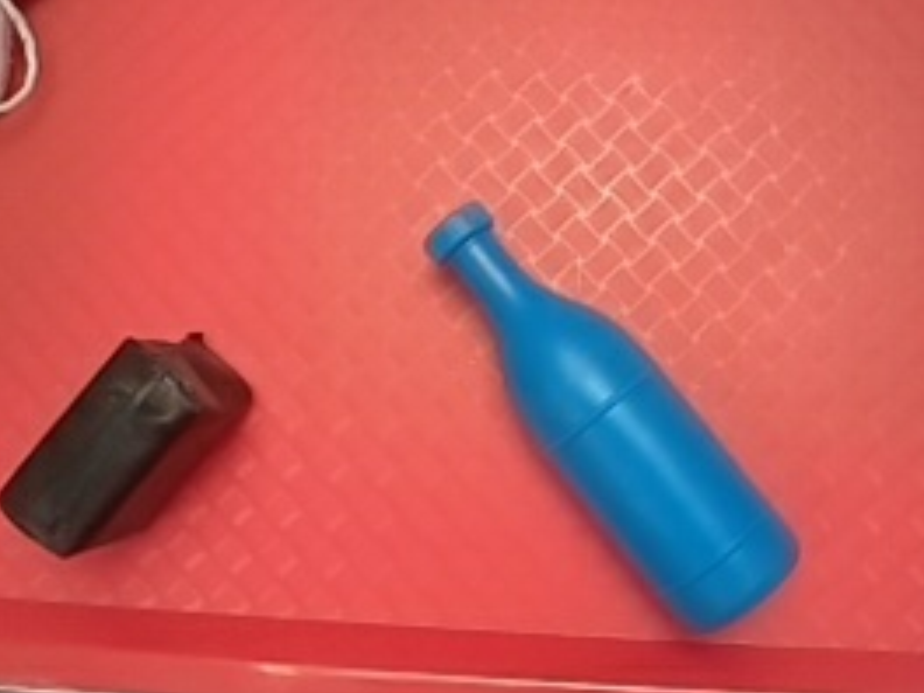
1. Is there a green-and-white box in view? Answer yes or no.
No.
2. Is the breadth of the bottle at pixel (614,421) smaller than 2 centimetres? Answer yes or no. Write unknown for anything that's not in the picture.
No.
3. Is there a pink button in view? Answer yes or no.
No.
